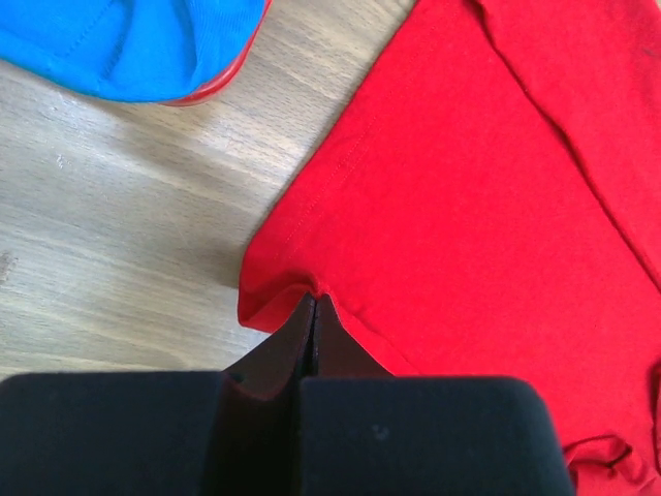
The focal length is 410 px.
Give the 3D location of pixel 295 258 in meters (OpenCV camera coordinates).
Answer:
(-0.019, 0.003, 0.206)

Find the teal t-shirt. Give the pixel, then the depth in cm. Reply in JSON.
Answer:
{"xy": [135, 42], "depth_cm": 8.4}

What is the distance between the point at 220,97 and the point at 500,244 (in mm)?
182

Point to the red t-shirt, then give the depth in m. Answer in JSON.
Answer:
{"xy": [485, 207], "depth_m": 0.242}

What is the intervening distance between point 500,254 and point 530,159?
61 millimetres

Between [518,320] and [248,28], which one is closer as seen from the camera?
[248,28]

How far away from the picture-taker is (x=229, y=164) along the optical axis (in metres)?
0.186

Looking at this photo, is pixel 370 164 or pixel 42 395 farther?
pixel 370 164

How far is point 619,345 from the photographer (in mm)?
316

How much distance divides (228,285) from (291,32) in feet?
0.401

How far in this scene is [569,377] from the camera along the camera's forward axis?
0.302m

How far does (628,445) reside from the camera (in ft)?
1.129

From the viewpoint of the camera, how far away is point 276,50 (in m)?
0.184

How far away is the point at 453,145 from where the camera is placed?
0.225 metres

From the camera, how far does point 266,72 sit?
0.185 m

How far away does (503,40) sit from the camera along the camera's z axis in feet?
0.726

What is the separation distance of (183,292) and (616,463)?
38.2 centimetres

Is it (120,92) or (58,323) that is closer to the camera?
(120,92)

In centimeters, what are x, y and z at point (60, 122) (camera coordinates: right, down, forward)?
(-10.9, -5.2, 16.0)
